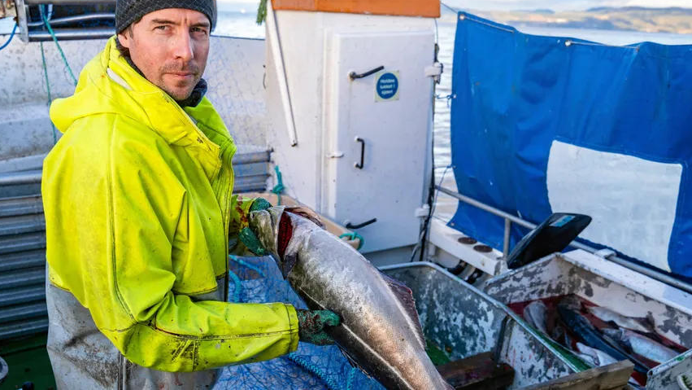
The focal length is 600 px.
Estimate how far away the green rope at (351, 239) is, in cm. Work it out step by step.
Endpoints: (342, 233), (362, 247)
Actual span ≈ 16.5 cm
Apparent span = √((362 - 342)² + (247 - 233)²) = 24 px
Distance from the camera = focal length × actual span / apparent span = 600 × 16.5 / 24 = 412.5 cm
